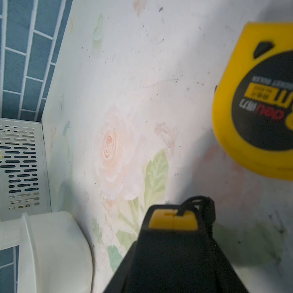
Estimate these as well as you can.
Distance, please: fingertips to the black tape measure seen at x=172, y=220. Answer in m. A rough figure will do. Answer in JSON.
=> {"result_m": 0.03}
